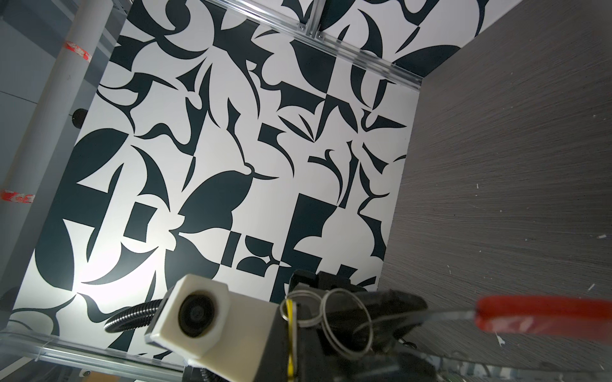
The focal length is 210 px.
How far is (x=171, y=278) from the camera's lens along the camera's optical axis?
0.613 m

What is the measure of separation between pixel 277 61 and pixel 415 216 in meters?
0.616

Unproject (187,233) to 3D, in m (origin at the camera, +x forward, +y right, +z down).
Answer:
(0.627, -0.306, 0.111)

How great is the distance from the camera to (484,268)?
367mm

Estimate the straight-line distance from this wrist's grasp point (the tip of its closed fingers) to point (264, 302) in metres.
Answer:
0.053

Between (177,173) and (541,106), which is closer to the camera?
(541,106)

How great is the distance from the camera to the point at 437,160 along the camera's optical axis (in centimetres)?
54.3

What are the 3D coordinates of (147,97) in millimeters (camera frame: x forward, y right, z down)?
(640, -430, -268)

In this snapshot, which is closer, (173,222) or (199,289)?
(199,289)

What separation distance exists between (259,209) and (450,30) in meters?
0.704

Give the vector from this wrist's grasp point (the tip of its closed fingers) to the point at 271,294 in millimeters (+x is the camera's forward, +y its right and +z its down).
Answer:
(556, -60, 238)

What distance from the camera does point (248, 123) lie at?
680 mm

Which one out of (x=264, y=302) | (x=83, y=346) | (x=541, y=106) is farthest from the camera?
(x=83, y=346)

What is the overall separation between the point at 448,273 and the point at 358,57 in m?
0.662

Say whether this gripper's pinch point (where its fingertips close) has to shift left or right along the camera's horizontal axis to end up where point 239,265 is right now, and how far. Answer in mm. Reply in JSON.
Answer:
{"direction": "left", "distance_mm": 156}

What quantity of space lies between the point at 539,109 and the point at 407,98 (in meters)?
0.457

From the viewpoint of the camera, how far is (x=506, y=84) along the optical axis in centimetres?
42.4

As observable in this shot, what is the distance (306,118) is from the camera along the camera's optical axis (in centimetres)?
71.2

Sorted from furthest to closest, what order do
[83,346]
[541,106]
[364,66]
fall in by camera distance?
[364,66] > [83,346] > [541,106]

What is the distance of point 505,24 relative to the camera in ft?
1.528

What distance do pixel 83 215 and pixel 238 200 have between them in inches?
16.45

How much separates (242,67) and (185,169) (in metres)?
0.358

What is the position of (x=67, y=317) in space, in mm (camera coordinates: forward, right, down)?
(571, -600, 312)

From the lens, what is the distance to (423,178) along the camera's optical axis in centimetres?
57.6

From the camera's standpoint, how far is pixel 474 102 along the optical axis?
0.483m

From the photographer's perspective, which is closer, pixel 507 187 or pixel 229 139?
pixel 507 187

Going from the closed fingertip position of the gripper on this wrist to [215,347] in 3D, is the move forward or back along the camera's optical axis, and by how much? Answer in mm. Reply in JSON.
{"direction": "forward", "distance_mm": 23}
